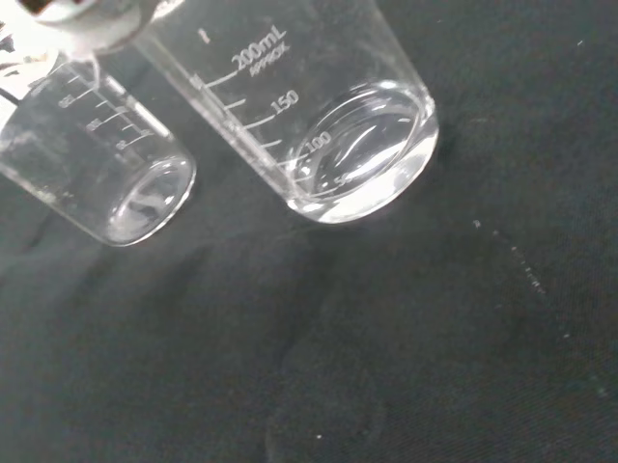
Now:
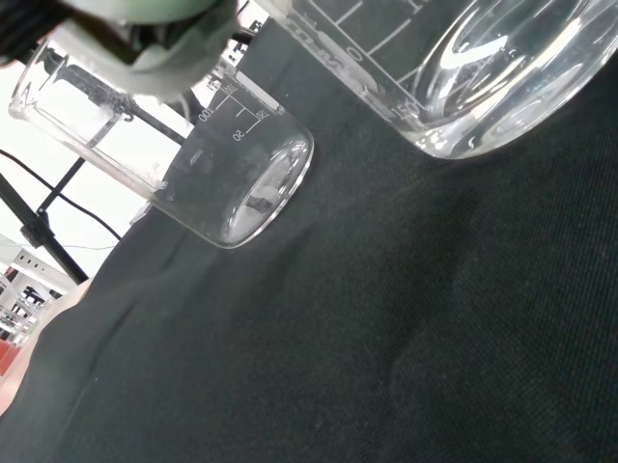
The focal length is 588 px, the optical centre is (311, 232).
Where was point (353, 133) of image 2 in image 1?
[234, 170]
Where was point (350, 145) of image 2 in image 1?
[232, 180]
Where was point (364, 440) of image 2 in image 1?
[266, 402]
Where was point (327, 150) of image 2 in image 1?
[210, 178]
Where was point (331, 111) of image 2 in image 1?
[209, 139]
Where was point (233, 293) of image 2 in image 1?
[131, 289]
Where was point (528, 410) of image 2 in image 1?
[362, 386]
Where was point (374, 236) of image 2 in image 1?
[261, 266]
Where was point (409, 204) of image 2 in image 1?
[288, 247]
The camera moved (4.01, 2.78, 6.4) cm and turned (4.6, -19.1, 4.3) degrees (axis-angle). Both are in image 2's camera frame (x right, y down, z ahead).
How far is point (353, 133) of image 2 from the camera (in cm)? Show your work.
Same point in image 1: (234, 170)
Lens distortion: small
With the camera's turn undone = (234, 170) rotated by (-4.6, 19.1, -4.3) degrees = (429, 216)
Shift in y = 216 - 133 = 83 px
Pixels from centre = 216 - 232 = -16 px
Depth = (focal length · move down - pixels from centre · move ahead) / shift = (588 · 2.78 - (-16) · 6.4) / 83 = (1634.64 - (-102.4)) / 83 = 1737.04 / 83 = 20.9 cm
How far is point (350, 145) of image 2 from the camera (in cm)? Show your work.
Same point in image 1: (232, 180)
Lens distortion: small
With the camera's turn undone = (232, 180) rotated by (-4.6, 19.1, -4.3) degrees = (428, 226)
Shift in y = 226 - 145 = 81 px
Pixels from centre = 226 - 232 = -6 px
Depth = (focal length · move down - pixels from centre · move ahead) / shift = (588 · 2.78 - (-6) · 6.4) / 81 = (1634.64 - (-38.4)) / 81 = 1673.04 / 81 = 20.7 cm
